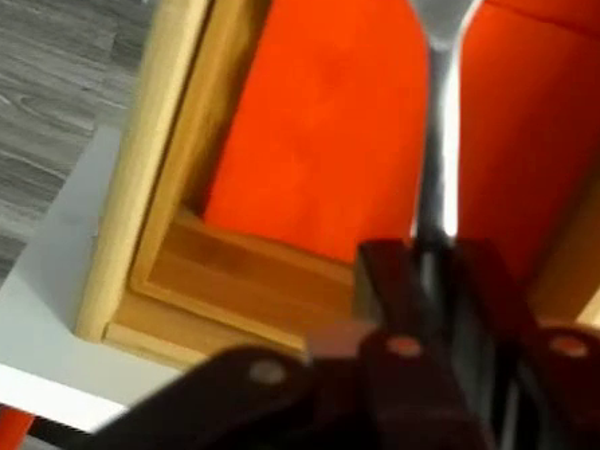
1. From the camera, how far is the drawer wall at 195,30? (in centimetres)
About 28.2 cm
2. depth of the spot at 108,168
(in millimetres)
About 433 mm
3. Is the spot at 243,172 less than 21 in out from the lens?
Yes
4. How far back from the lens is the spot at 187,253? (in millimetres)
About 377 mm
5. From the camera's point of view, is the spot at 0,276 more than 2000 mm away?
No
